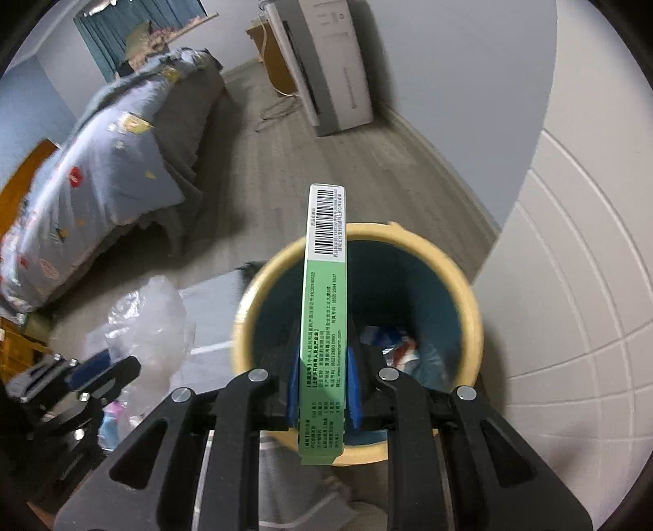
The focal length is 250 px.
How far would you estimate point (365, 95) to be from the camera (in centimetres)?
75.0

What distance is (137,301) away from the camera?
137 mm

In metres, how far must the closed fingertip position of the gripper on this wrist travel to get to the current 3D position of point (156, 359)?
0.117

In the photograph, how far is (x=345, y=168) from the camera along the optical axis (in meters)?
0.747

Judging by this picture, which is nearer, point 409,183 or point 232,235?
point 409,183

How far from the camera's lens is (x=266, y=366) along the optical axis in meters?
0.086

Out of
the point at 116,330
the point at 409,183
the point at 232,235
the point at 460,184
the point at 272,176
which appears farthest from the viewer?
the point at 272,176

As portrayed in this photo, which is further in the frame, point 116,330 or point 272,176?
point 272,176

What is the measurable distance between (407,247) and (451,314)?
9.1 centimetres

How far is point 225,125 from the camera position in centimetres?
122.5

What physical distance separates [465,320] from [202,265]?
0.713m

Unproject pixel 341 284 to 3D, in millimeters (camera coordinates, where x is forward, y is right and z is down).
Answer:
(108, 8, 7)

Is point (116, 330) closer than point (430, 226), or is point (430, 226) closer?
point (116, 330)

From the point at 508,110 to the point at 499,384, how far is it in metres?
0.442

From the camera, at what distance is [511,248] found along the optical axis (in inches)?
8.91

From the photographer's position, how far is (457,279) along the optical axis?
231mm

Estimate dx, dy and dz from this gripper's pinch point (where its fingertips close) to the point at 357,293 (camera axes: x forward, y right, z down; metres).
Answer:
(0.255, 0.052, 0.003)

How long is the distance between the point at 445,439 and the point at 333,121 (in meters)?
0.976

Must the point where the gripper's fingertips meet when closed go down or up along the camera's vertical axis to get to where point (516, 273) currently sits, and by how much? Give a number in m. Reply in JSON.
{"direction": "up", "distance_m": 0.029}

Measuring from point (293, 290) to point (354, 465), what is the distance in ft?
1.202

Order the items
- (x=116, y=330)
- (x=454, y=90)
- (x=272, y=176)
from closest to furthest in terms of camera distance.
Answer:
(x=116, y=330) → (x=454, y=90) → (x=272, y=176)

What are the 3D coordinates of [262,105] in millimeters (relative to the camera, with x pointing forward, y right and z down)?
(1229, -360, -955)

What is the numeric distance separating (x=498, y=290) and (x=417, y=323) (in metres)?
0.152

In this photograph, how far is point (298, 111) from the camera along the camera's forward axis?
1.056 meters

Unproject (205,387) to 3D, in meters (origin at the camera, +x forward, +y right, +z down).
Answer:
(0.278, -0.157, 0.158)

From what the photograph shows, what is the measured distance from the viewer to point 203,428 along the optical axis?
0.061 m

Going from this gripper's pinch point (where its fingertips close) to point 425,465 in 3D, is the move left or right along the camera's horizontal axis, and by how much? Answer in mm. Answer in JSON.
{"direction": "right", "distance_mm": 23}
